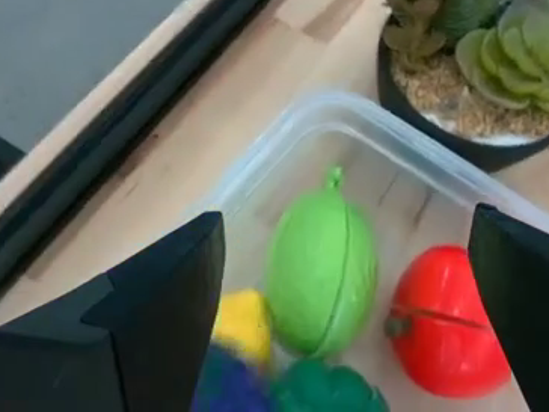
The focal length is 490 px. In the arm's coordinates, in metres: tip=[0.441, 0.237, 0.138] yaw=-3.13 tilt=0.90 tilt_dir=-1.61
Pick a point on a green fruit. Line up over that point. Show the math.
Green fruit: pixel (322, 269)
Where the gripper would land: (309, 321)
Offset right in the image ≈ 0.004 m
Offset up in the image ≈ 0.018 m
Image right, in the arm's axes = (cos(yaw), sin(yaw)) = (cos(-3.13), sin(-3.13)) = (-1.000, -0.012)
Image up, in the arm's axes = (-sin(yaw), cos(yaw)) = (0.012, -1.000)
Move = offset right × image right + offset up × image up = 0.004 × (-1.000, -0.012) + 0.018 × (0.012, -1.000) = (-0.004, -0.018) m
New position = tip + move = (0.441, 0.237) + (-0.004, -0.018) = (0.437, 0.219) m
Distance to move = √((-0.004)² + (-0.018)²) = 0.018 m
Lined up already (within 0.02 m)? 0.018 < 0.02, so yes
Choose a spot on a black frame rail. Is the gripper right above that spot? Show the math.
Black frame rail: pixel (113, 126)
Where the gripper would land: (309, 321)
Offset right in the image ≈ -0.098 m
Offset up in the image ≈ 0.099 m
Image right, in the arm's axes = (cos(yaw), sin(yaw)) = (cos(-3.13), sin(-3.13)) = (-1.000, -0.012)
Image up, in the arm's axes = (-sin(yaw), cos(yaw)) = (0.012, -1.000)
Move = offset right × image right + offset up × image up = -0.098 × (-1.000, -0.012) + 0.099 × (0.012, -1.000) = (0.099, -0.098) m
New position = tip + move = (0.441, 0.237) + (0.099, -0.098) = (0.540, 0.139) m
Distance to move = √(0.099² + (-0.098)²) = 0.139 m
Lined up (within 0.02 m)? 0.139 ≥ 0.02, so no
